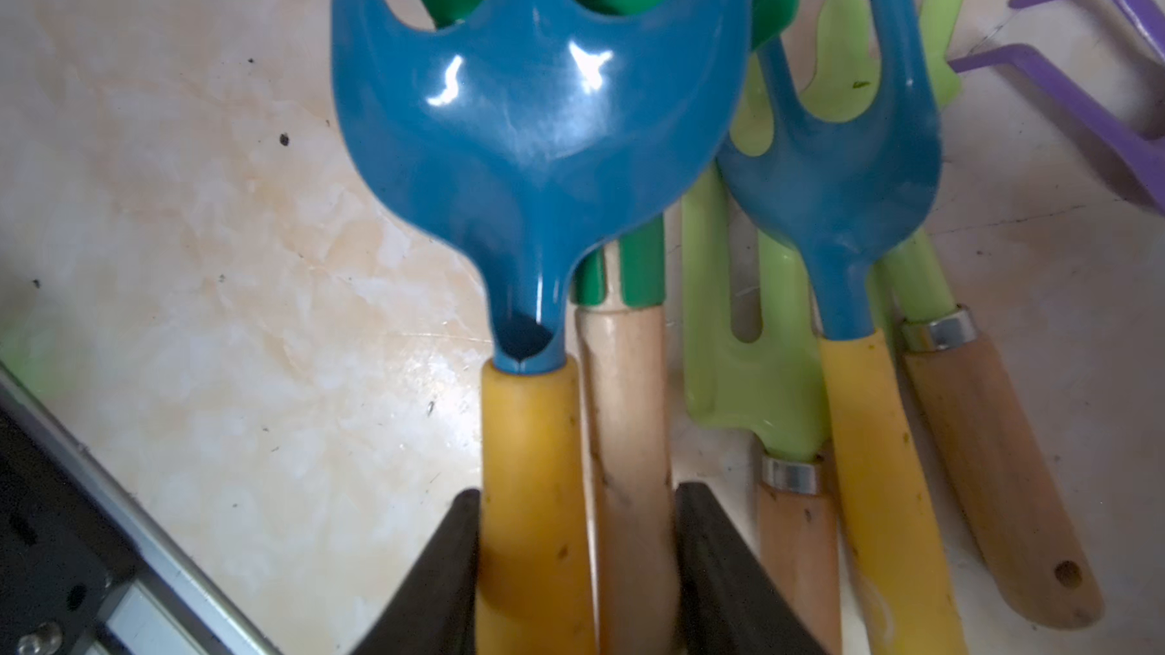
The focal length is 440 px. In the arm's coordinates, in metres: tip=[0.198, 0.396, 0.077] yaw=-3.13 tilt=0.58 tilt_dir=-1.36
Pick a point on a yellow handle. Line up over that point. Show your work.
Yellow handle: at (912, 618)
Going straight down, the gripper lands at: (578, 522)
Error right in the picture ≈ 0.084 m
Error up in the picture ≈ -0.029 m
Picture right, in the arm's axes = (cos(yaw), sin(yaw)) = (cos(-3.13), sin(-3.13)) = (-1.000, -0.012)
Picture up, in the arm's axes = (-sin(yaw), cos(yaw)) = (0.012, -1.000)
Move = error right × picture right + error up × picture up = 0.084 × (-1.000, -0.012) + (-0.029) × (0.012, -1.000) = (-0.084, 0.028) m
New position = tip + move = (0.198, 0.396) + (-0.084, 0.028) = (0.114, 0.424) m
Distance to move = √((-0.084)² + 0.028²) = 0.089 m
Lined up before moving (within 0.02 m)? 0.089 ≥ 0.02, so no
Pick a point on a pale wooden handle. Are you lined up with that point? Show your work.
Pale wooden handle: at (976, 419)
Going straight down, the gripper lands at: (578, 522)
Error right in the picture ≈ 0.115 m
Error up in the picture ≈ 0.015 m
Picture right, in the arm's axes = (cos(yaw), sin(yaw)) = (cos(-3.13), sin(-3.13)) = (-1.000, -0.012)
Picture up, in the arm's axes = (-sin(yaw), cos(yaw)) = (0.012, -1.000)
Move = error right × picture right + error up × picture up = 0.115 × (-1.000, -0.012) + 0.015 × (0.012, -1.000) = (-0.115, -0.016) m
New position = tip + move = (0.198, 0.396) + (-0.115, -0.016) = (0.083, 0.380) m
Distance to move = √((-0.115)² + (-0.016)²) = 0.116 m
Lined up (within 0.02 m)? 0.116 ≥ 0.02, so no
